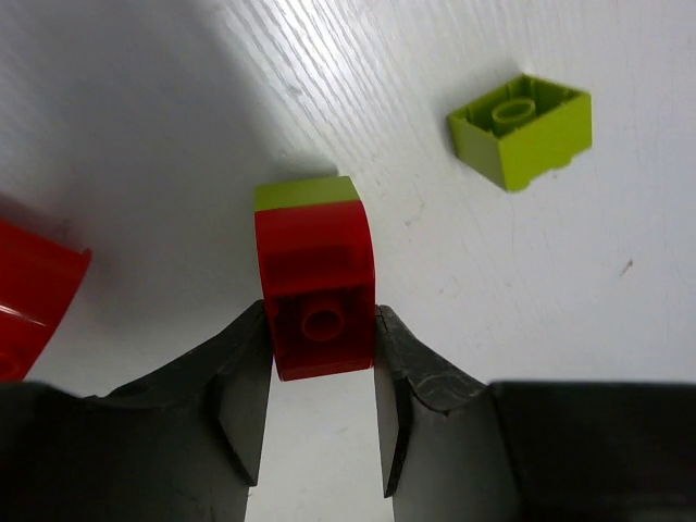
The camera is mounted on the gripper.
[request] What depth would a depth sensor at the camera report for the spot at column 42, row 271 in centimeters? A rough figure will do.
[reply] about 11 cm
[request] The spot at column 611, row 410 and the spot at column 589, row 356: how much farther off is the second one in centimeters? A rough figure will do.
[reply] about 23 cm
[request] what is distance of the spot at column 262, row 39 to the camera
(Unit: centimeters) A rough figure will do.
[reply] about 12 cm
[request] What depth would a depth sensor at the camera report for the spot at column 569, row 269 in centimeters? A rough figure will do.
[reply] about 21 cm
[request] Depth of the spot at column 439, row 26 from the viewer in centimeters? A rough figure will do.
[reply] about 13 cm
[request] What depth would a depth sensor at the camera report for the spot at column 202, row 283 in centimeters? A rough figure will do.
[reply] about 16 cm
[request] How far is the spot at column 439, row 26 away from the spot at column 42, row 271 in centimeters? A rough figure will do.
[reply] about 13 cm
